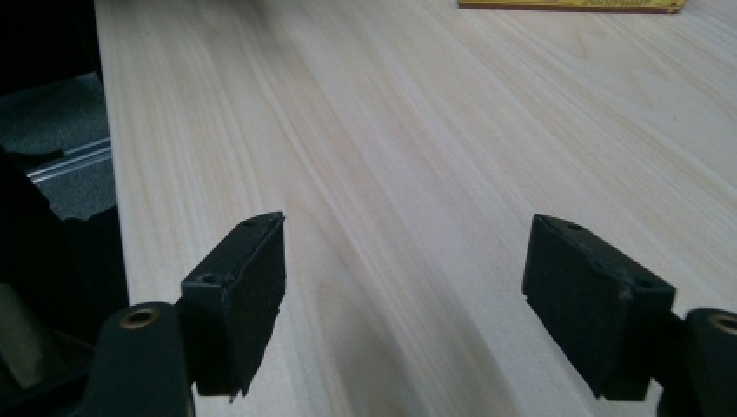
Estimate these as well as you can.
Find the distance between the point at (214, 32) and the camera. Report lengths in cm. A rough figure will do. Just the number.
23

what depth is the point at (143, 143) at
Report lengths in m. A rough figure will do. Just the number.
0.18

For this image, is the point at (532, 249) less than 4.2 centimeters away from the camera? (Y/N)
N

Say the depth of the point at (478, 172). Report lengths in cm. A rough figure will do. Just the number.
16

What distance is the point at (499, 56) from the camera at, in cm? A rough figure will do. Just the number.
20

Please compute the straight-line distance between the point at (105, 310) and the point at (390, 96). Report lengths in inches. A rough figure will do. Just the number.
9

